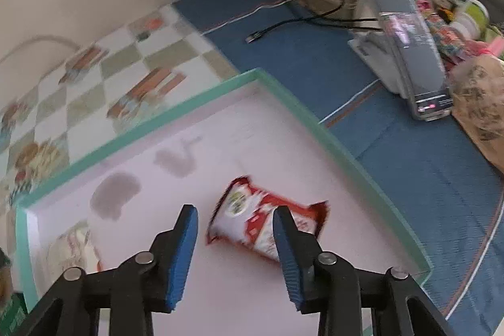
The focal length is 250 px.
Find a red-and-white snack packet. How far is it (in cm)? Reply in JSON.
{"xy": [257, 225], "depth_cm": 15.1}
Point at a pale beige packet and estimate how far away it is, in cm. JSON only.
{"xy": [72, 249], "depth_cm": 15.9}
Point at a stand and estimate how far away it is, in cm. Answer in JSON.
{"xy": [377, 59], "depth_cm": 25.9}
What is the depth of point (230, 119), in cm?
23.5
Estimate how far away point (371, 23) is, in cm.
27.1
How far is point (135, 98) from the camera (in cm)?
27.4
